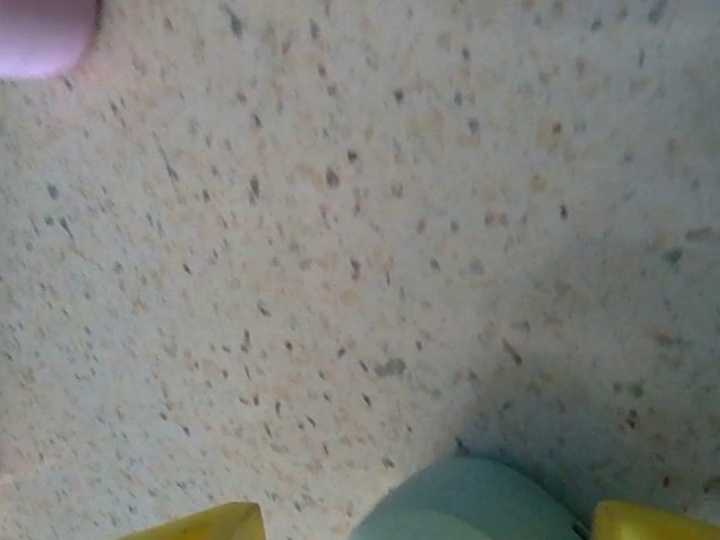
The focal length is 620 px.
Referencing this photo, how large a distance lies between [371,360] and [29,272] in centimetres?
11.8

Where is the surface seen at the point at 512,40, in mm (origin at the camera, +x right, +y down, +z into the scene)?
(24, -36, 96)

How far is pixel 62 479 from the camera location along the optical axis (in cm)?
20.4

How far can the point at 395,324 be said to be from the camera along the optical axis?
0.119 meters

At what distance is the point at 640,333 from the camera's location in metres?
0.093

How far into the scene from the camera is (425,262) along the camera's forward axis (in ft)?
0.369

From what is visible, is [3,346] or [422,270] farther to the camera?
[3,346]

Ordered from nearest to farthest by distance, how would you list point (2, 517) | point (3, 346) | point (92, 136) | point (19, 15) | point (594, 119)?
1. point (594, 119)
2. point (19, 15)
3. point (92, 136)
4. point (3, 346)
5. point (2, 517)

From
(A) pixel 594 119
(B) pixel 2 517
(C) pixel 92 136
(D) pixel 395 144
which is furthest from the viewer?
(B) pixel 2 517

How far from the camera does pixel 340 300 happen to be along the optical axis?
12.5 centimetres

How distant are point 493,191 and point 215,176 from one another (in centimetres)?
6.4

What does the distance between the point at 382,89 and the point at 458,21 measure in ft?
0.058

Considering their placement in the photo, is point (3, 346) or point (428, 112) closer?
point (428, 112)

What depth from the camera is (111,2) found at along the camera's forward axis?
0.145 meters

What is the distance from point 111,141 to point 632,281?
123 mm

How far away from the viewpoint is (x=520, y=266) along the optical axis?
0.102 meters

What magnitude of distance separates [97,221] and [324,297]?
0.073m

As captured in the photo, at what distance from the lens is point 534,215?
99mm

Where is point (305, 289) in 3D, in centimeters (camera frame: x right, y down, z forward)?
(-1.1, 0.4, 13.0)

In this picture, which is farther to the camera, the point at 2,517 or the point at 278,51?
the point at 2,517

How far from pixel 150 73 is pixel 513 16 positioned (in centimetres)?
8.4

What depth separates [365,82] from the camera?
0.112 meters

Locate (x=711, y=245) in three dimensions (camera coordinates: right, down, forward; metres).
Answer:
(0.051, -0.004, 0.085)
